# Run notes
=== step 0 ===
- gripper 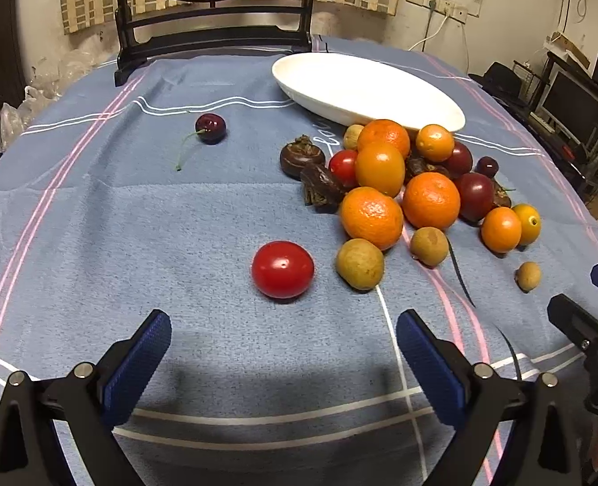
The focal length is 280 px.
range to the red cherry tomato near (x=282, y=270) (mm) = 135
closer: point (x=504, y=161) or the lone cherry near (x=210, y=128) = lone cherry near (x=210, y=128)
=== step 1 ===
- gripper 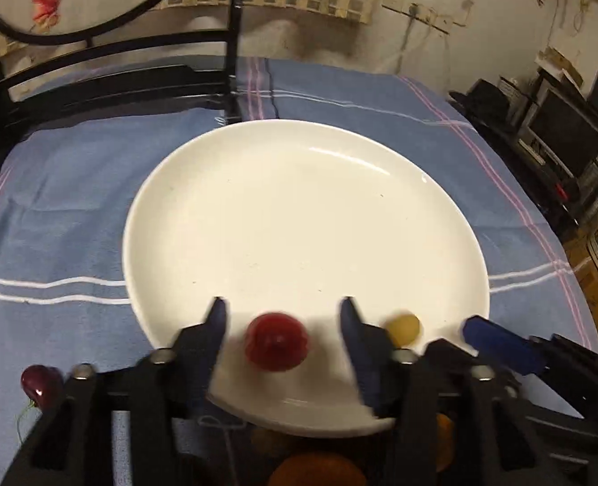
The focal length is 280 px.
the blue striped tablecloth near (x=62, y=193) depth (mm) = 181
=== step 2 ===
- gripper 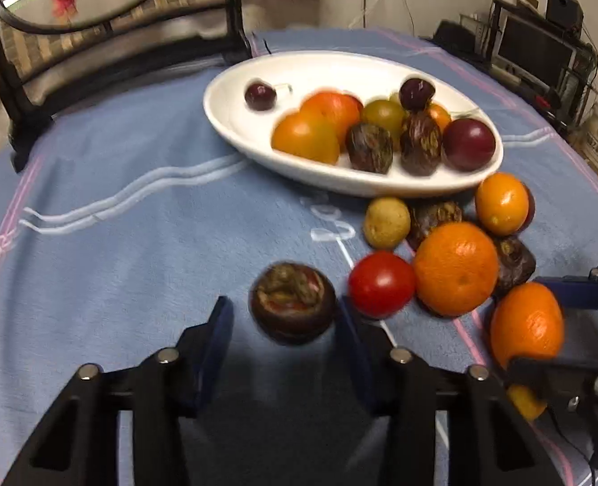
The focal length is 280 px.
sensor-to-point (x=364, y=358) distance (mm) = 81
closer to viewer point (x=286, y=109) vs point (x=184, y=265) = point (x=184, y=265)
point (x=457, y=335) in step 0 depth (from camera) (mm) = 135
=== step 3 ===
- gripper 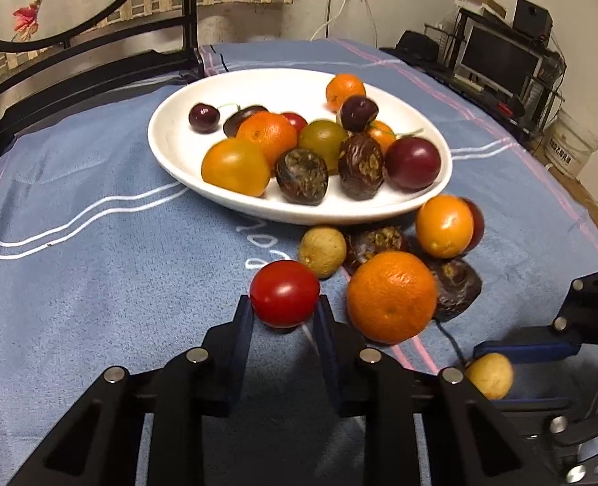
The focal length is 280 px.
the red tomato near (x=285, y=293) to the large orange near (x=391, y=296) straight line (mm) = 44
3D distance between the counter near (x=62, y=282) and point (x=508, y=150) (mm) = 499
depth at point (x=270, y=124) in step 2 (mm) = 208
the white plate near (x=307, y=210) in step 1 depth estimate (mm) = 216
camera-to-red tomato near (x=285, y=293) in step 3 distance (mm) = 109
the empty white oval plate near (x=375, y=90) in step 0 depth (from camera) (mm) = 351
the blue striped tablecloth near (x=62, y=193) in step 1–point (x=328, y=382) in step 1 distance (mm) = 268
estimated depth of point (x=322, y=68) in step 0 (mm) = 358
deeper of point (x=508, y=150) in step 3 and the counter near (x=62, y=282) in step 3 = point (x=508, y=150) in step 3
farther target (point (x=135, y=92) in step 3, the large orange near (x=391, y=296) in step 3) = point (x=135, y=92) in step 3
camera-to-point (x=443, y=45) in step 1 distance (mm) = 817
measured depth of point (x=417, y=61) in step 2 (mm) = 377
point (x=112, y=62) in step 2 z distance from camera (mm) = 240
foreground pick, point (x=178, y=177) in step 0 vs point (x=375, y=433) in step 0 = point (x=375, y=433) in step 0
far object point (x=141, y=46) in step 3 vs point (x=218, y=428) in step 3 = point (x=141, y=46) in step 3
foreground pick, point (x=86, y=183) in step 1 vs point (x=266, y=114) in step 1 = point (x=86, y=183) in step 1
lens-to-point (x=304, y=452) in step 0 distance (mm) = 99
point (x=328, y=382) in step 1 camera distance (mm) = 136
